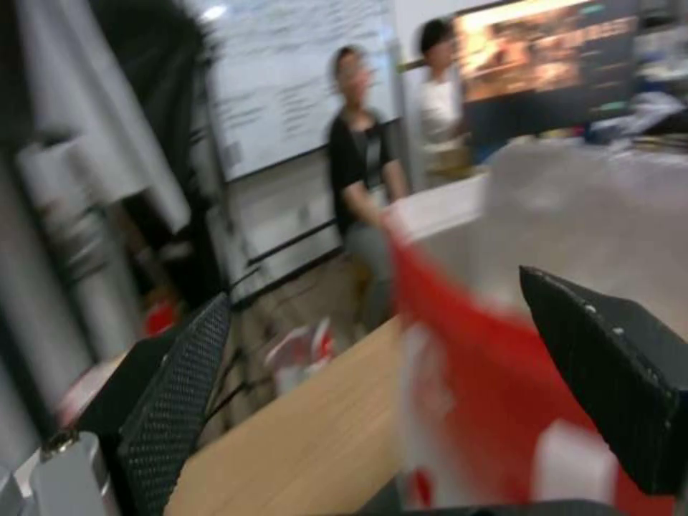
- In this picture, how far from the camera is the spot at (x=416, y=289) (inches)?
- 10.5in.
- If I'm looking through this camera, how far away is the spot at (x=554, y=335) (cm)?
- 10.2cm.
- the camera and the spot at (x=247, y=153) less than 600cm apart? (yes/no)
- Yes.
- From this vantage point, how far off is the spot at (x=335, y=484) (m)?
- 0.468m.
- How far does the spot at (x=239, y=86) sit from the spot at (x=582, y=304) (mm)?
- 2482mm.
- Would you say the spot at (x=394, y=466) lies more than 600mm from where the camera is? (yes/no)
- No.
